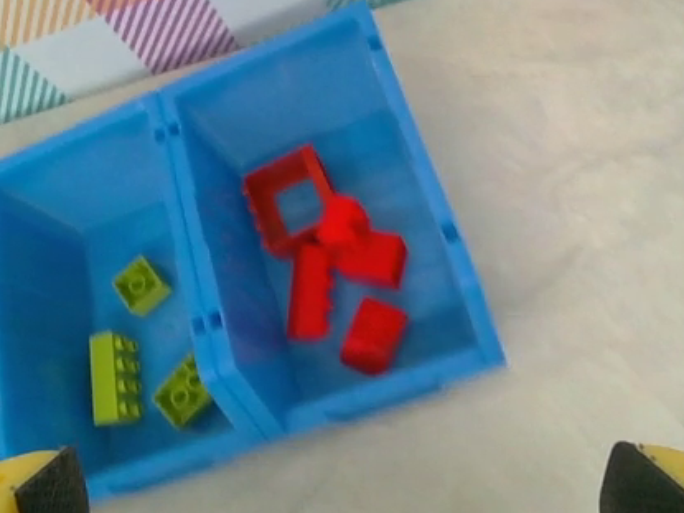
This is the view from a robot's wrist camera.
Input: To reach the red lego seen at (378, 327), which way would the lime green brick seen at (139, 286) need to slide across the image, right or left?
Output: right
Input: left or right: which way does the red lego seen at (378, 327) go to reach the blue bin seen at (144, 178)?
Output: left
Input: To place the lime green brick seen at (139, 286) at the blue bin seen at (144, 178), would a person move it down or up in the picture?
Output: up
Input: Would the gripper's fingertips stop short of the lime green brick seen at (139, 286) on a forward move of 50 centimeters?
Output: nope
